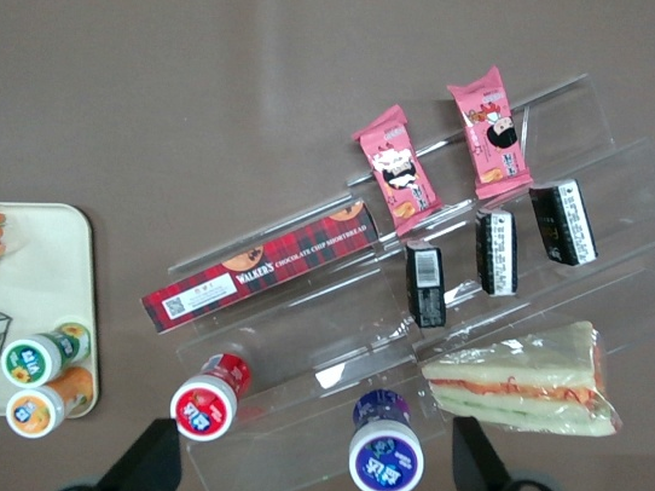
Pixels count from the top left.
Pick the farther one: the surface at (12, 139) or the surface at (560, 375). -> the surface at (12, 139)
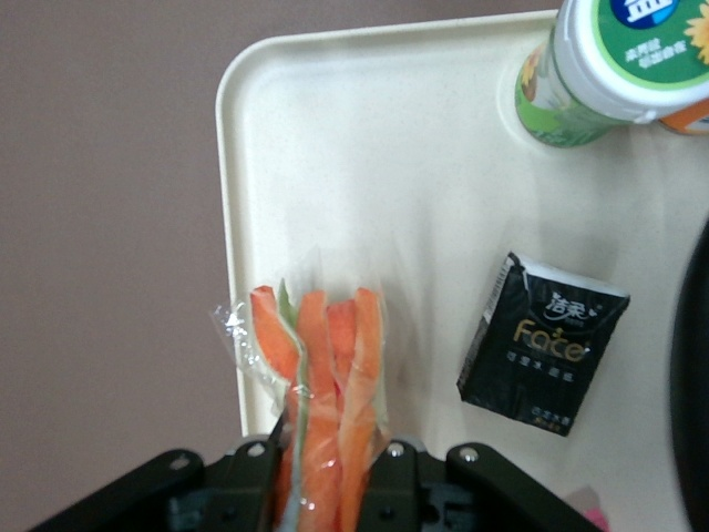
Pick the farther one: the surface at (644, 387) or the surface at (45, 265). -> the surface at (45, 265)
